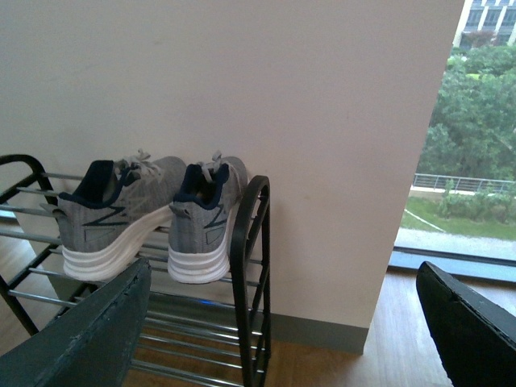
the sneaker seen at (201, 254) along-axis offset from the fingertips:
20.7 cm
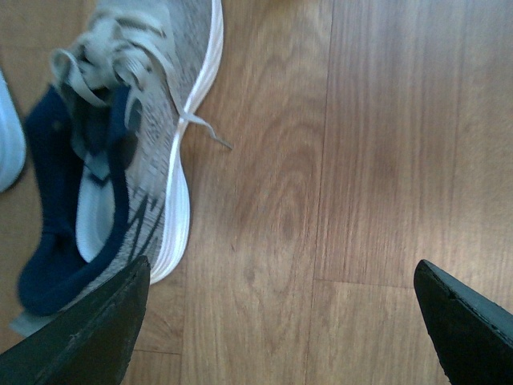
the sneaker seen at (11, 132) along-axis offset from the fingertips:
17.5 cm
